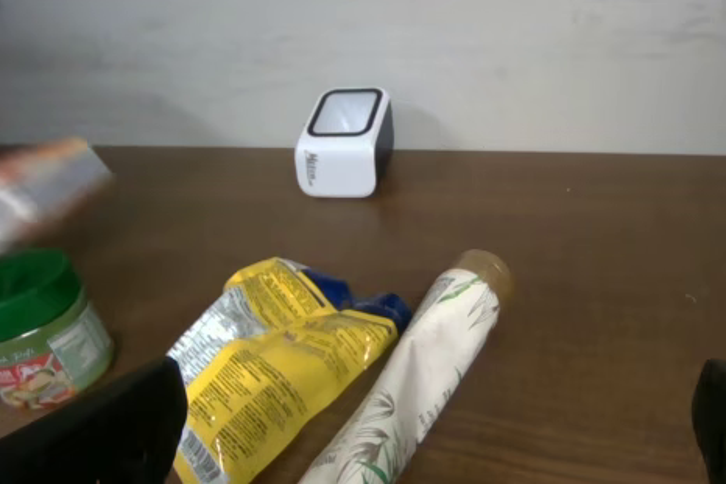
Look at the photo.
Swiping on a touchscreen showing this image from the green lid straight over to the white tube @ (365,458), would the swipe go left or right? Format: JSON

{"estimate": "right"}

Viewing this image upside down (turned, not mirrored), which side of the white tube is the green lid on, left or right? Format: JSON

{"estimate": "right"}

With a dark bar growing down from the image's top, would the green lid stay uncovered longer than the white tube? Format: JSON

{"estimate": "no"}

